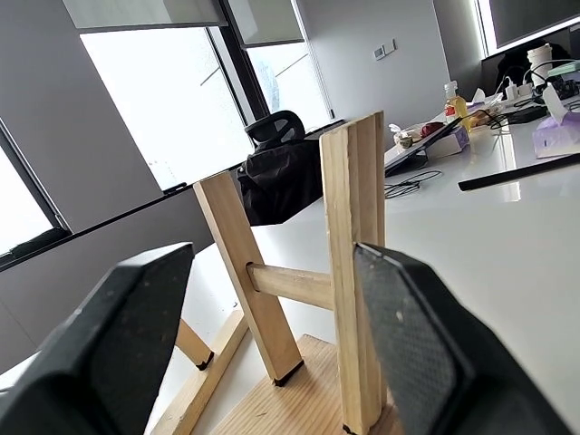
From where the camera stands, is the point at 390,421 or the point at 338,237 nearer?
the point at 338,237

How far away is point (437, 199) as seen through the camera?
0.592m

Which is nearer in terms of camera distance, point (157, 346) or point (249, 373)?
point (157, 346)

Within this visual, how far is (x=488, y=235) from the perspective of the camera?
0.406 metres

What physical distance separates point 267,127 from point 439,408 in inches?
46.27

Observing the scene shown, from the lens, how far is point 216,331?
45.3 cm

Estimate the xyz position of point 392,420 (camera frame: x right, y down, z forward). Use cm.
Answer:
(8.8, 14.7, 21.7)

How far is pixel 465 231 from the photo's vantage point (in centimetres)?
43.6

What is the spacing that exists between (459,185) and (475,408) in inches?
26.48

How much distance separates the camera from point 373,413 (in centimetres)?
21.1

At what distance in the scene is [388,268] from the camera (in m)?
0.078

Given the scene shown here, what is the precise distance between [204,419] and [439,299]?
323 millimetres

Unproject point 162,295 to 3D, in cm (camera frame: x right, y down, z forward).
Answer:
(-3.4, 1.8, 8.0)

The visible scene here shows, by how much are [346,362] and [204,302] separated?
0.426 metres

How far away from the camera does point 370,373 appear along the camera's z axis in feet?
0.666

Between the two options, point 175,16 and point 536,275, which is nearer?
point 536,275

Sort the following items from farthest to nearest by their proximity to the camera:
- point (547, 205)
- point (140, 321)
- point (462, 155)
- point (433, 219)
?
point (462, 155)
point (433, 219)
point (547, 205)
point (140, 321)

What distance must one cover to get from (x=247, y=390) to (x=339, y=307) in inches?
7.66

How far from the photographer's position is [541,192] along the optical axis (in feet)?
1.492

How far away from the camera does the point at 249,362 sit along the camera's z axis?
0.355 m

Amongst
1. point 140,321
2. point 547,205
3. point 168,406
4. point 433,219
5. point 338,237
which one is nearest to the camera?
point 140,321

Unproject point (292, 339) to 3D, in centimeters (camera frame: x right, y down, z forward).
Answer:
(1.2, 11.1, 29.1)

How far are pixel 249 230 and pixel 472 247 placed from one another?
1.062 ft
